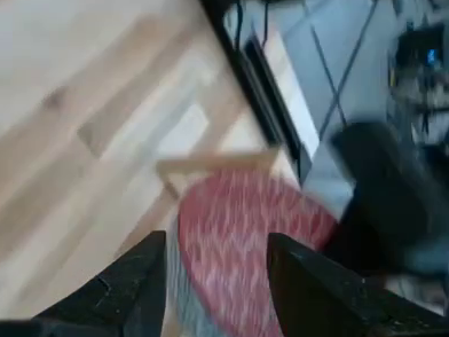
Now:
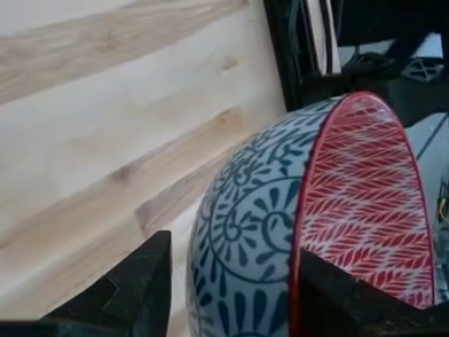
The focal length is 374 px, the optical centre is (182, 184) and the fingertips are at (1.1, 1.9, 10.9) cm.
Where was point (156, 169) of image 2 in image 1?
[87, 87]
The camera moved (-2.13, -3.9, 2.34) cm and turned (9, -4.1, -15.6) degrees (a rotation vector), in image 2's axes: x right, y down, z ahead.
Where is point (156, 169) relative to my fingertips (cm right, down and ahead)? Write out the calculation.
Same point in image 1: (87, 87)
Lens distortion: small
Corrected for the turn = (87, 87) rotated by (-9, 4.1, 15.6) degrees = (138, 131)
Disparity in y = 131 - 169 = -38 px
Pixels from centre = 131 - 184 = -53 px
Depth = (focal length * move down - pixels from centre * move ahead) / disparity = (374 * (-3.9) - (-53) * 2.34) / (-38) = (-1458.6 - (-124.02)) / (-38) = -1334.58 / (-38) = 35.1 cm
Right of the camera = (x - centre x) * depth / focal length = (156 - 182) * 35.1 / 374 = -2.4 cm
Down from the camera = (y - centre y) * depth / focal length = (169 - 184) * 35.1 / 374 = -1.4 cm
From the fingertips = (right, down, depth) - fingertips = (-2.4, -1.4, 35.1) - (1.1, 1.9, 10.9) = (-3.5, -3.3, 24.2) cm
Would closing now pinch that exact spot? no
